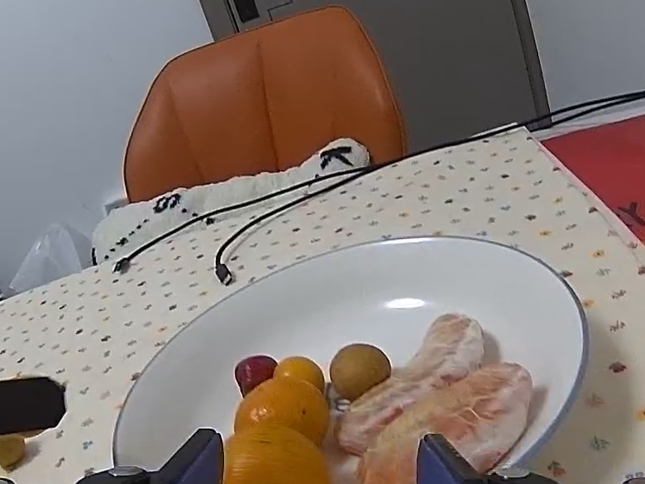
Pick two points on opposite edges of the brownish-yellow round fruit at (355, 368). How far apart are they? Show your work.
True size ≈ 2.7 cm
Endpoints: (332, 384), (382, 351)
Apparent size = √((382 - 332)² + (384 - 351)²) = 60 px
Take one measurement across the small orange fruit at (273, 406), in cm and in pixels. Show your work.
True size ≈ 3.6 cm
Endpoints: (242, 401), (328, 415)
Apparent size = √((328 - 242)² + (415 - 401)²) = 87 px
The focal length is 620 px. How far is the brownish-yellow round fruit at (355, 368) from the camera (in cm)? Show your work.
Distance = focal length × true size / apparent size = 620 × 2.7 / 60 = 27.9 cm
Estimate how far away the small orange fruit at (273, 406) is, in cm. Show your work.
Distance = focal length × true size / apparent size = 620 × 3.6 / 87 = 25.7 cm
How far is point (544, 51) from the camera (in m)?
1.609
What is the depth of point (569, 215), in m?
0.385
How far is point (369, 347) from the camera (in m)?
0.281
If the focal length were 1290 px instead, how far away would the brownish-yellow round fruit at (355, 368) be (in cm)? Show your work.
Distance = focal length × true size / apparent size = 1290 × 2.7 / 60 = 58.1 cm
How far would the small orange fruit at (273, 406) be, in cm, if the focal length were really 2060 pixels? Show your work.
Distance = focal length × true size / apparent size = 2060 × 3.6 / 87 = 85.2 cm
